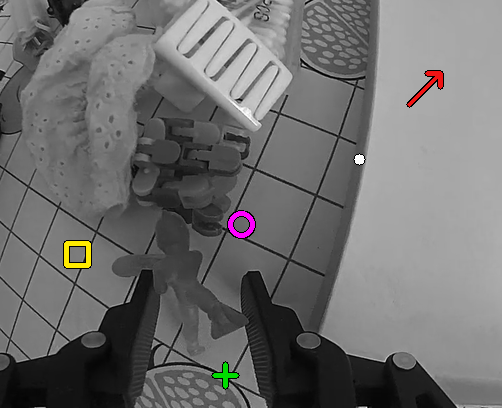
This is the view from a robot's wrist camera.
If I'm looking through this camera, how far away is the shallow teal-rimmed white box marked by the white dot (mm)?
134 mm.
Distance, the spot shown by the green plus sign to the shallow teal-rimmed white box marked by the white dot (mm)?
108 mm.
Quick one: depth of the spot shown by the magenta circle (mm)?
139 mm.
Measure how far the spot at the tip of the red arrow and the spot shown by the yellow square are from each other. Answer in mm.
208 mm.
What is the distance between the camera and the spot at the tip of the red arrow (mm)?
139 mm.
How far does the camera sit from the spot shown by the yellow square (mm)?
144 mm.
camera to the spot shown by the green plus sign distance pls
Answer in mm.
126 mm.
